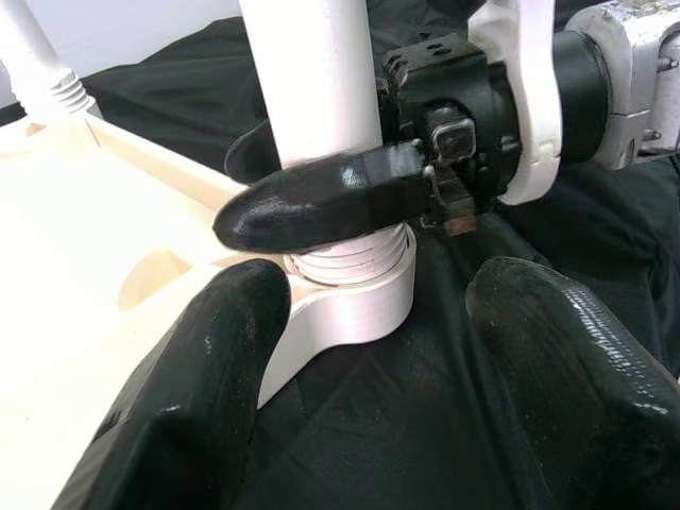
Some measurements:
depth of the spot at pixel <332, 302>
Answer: approximately 0.175 m
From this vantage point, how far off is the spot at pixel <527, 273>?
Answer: approximately 0.084 m
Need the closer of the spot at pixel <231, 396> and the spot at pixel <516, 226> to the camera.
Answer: the spot at pixel <231, 396>
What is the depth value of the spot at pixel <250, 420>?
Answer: approximately 0.073 m
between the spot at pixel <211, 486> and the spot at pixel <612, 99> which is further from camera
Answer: the spot at pixel <612, 99>
